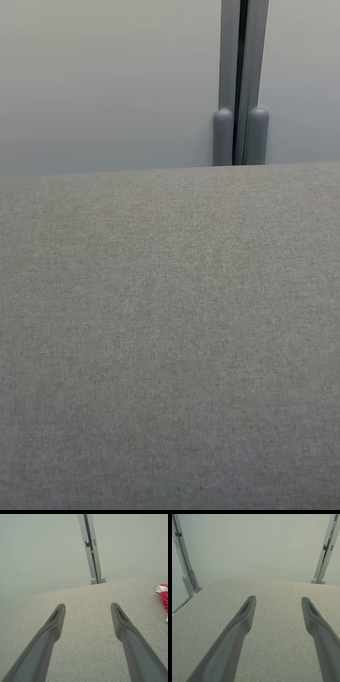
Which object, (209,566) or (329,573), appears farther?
(209,566)

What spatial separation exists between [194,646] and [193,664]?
4.1 cm

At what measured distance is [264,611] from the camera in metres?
0.34

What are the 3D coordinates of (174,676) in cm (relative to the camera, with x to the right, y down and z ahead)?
(-14.6, 14.2, 22.4)

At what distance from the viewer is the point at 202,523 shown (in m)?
0.77

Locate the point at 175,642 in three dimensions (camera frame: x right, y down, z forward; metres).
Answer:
(-0.177, 0.100, 0.281)

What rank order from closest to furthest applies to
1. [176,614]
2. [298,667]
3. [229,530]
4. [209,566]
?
1. [298,667]
2. [176,614]
3. [229,530]
4. [209,566]

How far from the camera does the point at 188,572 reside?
930 millimetres

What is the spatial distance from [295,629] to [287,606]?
0.09 m

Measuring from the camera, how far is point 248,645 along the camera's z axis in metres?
0.26

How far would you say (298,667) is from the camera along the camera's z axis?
217 millimetres

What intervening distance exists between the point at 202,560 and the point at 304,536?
75.6 cm

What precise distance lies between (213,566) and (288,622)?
0.81 metres

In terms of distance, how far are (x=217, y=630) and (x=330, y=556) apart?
851 mm

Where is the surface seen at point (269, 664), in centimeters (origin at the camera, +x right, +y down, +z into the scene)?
(2.7, 13.3, 22.6)

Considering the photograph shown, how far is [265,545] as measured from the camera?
775 mm

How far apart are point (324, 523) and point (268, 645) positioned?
0.80m

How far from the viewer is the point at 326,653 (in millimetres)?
56

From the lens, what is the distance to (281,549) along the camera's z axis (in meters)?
0.77

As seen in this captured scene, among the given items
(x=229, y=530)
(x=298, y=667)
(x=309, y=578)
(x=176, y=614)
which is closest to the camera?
(x=298, y=667)

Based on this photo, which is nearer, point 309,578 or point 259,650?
point 259,650

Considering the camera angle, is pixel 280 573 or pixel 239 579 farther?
pixel 280 573

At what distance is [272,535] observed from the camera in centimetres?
73.2
